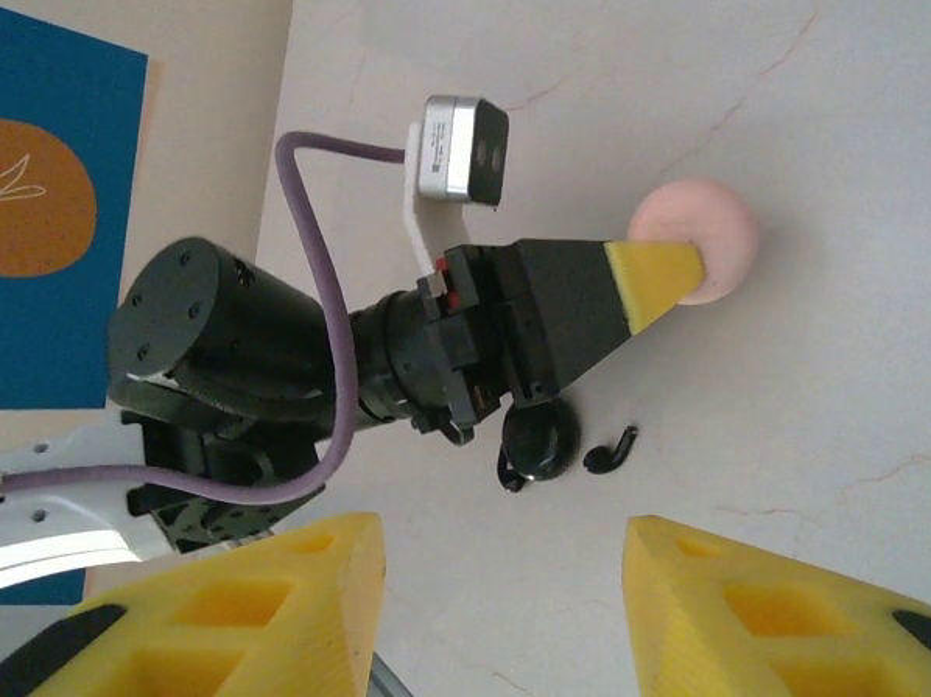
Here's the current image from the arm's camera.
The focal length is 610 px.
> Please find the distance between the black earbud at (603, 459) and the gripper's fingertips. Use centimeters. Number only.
22.4
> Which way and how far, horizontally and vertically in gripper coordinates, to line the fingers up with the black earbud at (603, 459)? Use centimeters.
right: 5.1, then down: 12.8
